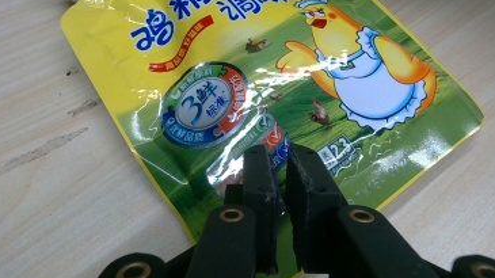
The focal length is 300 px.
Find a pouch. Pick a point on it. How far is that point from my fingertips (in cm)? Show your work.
Where the fingertips would meet: at (277, 170), depth ≈ 11.4 cm
Pouch: at (270, 76), depth ≈ 12.7 cm
Forward = object depth - fingertip depth = 12.7 - 11.4 = 1.3 cm
Right of the fingertips ≈ -0.2 cm
Down from the fingertips ≈ -3.9 cm
Distance = √(forward² + right² + down²) = √(1.3² + (-0.2)² + (-3.9)²) = 4.1 cm
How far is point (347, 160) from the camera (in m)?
0.12
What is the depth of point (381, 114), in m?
0.12
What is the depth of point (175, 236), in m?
0.12
